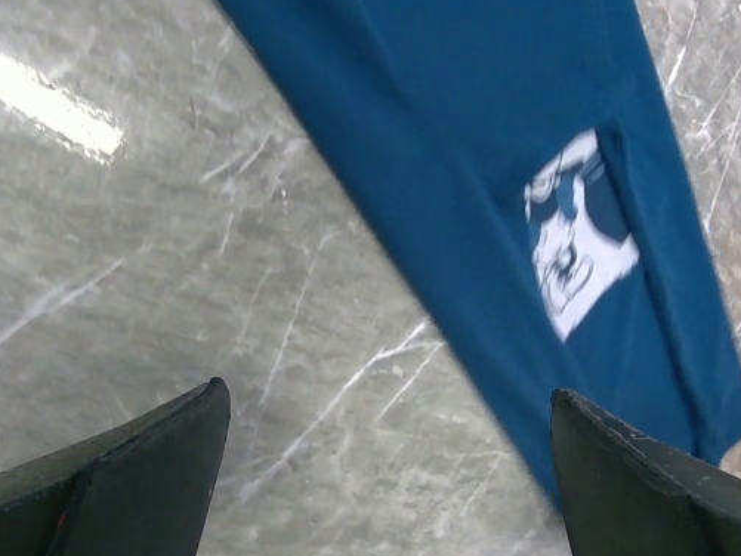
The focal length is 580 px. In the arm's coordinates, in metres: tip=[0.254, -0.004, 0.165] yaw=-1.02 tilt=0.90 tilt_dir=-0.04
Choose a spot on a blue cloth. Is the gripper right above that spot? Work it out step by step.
Blue cloth: pixel (482, 108)
Spot straight below the gripper: (209, 319)
Gap right in the image: about 0.156 m
Gap up in the image: about 0.112 m
Image right, in the arm's axes = (cos(yaw), sin(yaw)) = (cos(-1.02), sin(-1.02)) = (0.523, -0.852)
Image up, in the arm's axes = (-sin(yaw), cos(yaw)) = (0.852, 0.523)
Move = gap right * image right + gap up * image up = 0.156 * (0.523, -0.852) + 0.112 * (0.852, 0.523) = (0.177, -0.074) m
Goal = tip + move = (0.254, -0.004) + (0.177, -0.074) = (0.431, -0.078) m
Distance to move = sqrt(0.177^2 + (-0.074)^2) = 0.192 m
Lined up (within 0.02 m)? 0.192 >= 0.02, so no
